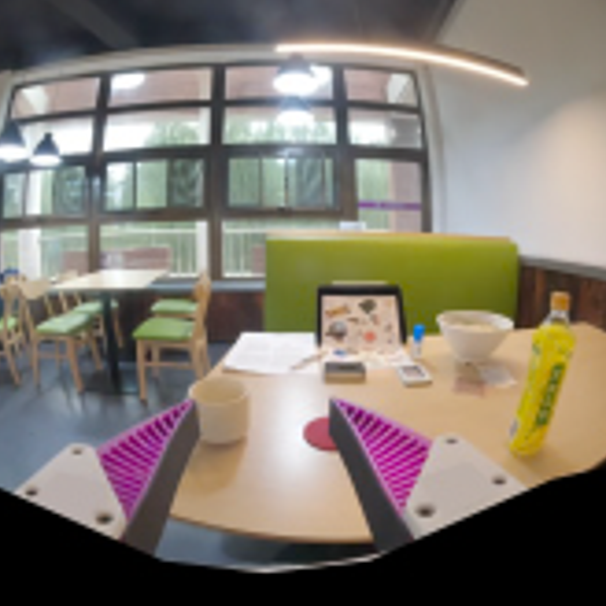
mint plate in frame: No.
estimated depth of the white cup at 219,408 (m): 0.40
